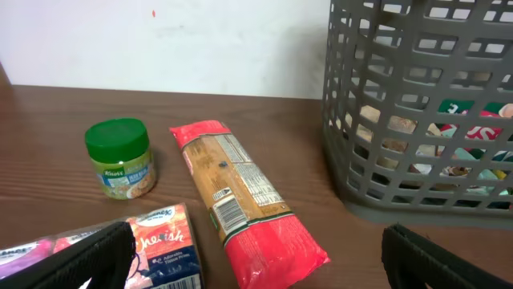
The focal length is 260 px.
Query: Looking at this photo, what's the depth of the container at (383, 55) (centimetres)?
Result: 21.1
Query: Find the distance between the long multicoloured tissue pack at (166, 266) and the camera. Answer in centimetres.
Result: 20.1
Query: Depth to the jar, please. Answer in centimetres.
Result: 29.0
Query: how long is the jar
Answer in centimetres.
Result: 9.7
